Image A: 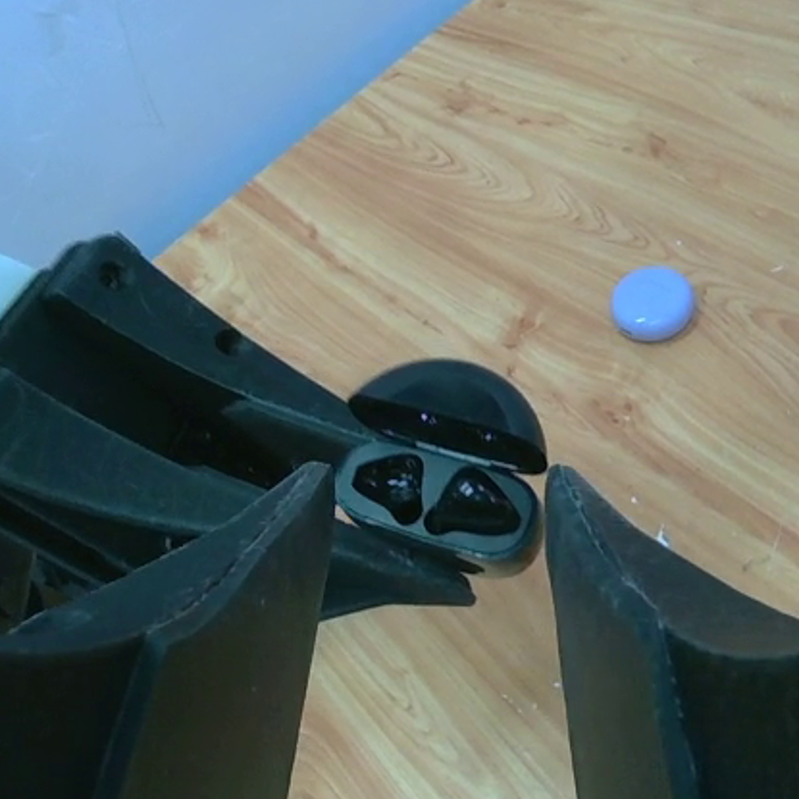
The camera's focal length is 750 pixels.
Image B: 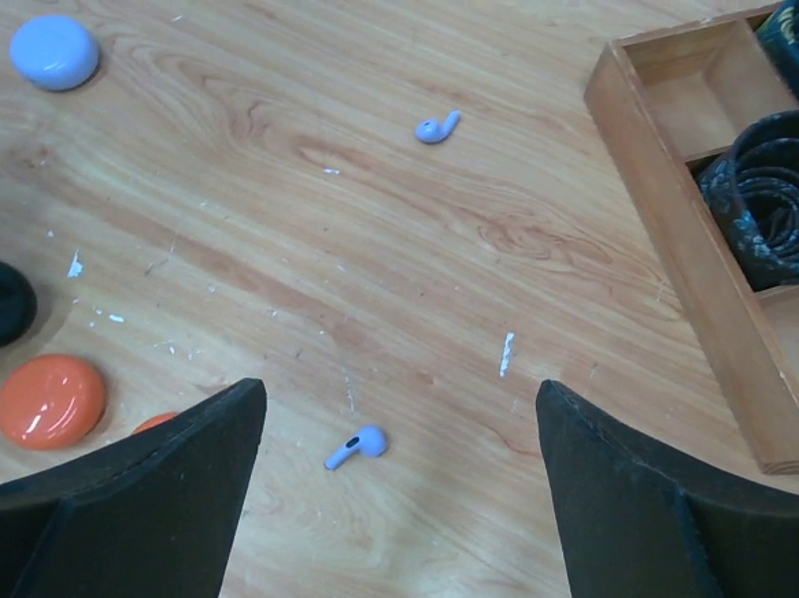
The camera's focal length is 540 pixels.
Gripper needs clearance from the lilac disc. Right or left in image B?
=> right
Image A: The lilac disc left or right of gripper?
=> right
